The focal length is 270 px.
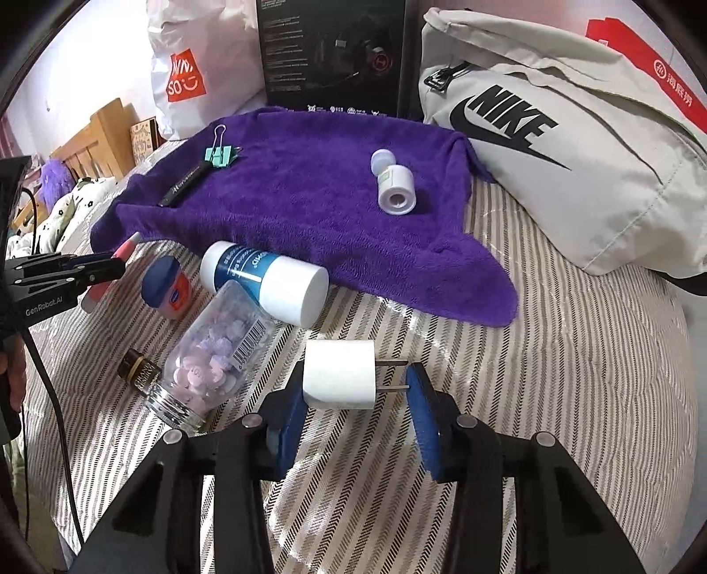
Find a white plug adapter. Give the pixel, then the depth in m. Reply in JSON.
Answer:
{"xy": [340, 380], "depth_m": 0.099}

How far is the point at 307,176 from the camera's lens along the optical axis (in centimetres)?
23.7

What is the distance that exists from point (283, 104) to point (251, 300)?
36.5 cm

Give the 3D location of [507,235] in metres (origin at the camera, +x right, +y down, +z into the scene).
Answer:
(0.128, -0.056, 0.205)

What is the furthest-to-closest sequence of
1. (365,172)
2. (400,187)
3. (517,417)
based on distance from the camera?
(365,172) > (400,187) > (517,417)

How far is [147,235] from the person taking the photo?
20.0 cm

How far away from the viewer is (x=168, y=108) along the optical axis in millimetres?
279

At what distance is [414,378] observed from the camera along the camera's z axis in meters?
0.10

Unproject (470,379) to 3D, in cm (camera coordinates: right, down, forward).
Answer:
(6.2, 4.4, 14.0)

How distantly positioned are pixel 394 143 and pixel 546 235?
185 millimetres

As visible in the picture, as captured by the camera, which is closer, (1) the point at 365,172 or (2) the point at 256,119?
(1) the point at 365,172

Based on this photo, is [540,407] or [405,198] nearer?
[540,407]

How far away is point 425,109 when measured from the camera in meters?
0.28

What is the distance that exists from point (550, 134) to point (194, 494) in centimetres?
29.3

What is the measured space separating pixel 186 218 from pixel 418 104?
0.34 m

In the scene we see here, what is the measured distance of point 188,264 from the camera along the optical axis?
18.7cm

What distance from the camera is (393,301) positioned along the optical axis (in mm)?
167

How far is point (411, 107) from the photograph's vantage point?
30.8 cm
